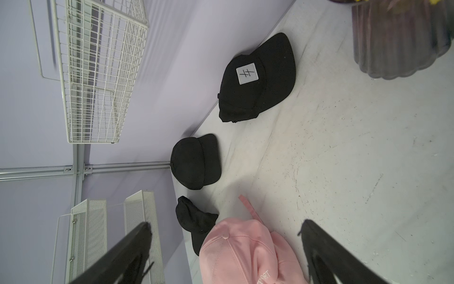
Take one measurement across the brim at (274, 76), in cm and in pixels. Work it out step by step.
Real size ≈ 16.1 cm
Edges: (271, 37), (277, 103)
Apparent size = √((277 - 271)² + (103 - 37)²) = 66 px
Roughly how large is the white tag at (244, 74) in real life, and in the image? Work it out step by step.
Real size ≈ 5.0 cm
Edges: (238, 76), (256, 71)
Apparent size = √((256 - 238)² + (76 - 71)²) = 19 px
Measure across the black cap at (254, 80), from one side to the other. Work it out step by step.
Real size ≈ 16.6 cm
Edges: (241, 55), (270, 107)
Apparent size = √((270 - 241)² + (107 - 55)²) = 60 px
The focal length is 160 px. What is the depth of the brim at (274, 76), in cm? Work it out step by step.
Distance = focal length × real size / apparent size = 160 × 16.1 / 66 = 39.0 cm
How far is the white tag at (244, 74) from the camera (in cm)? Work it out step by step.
Distance = focal length × real size / apparent size = 160 × 5.0 / 19 = 42.1 cm
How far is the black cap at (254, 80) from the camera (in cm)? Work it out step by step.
Distance = focal length × real size / apparent size = 160 × 16.6 / 60 = 44.3 cm
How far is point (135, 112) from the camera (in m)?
0.552
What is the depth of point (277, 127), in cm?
41.3
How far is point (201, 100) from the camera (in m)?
0.604
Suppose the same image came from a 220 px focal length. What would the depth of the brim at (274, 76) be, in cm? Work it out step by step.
Distance = focal length × real size / apparent size = 220 × 16.1 / 66 = 53.7 cm
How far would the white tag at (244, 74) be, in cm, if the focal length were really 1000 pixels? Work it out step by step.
Distance = focal length × real size / apparent size = 1000 × 5.0 / 19 = 263.2 cm
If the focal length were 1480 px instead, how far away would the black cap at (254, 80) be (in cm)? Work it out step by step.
Distance = focal length × real size / apparent size = 1480 × 16.6 / 60 = 409.5 cm
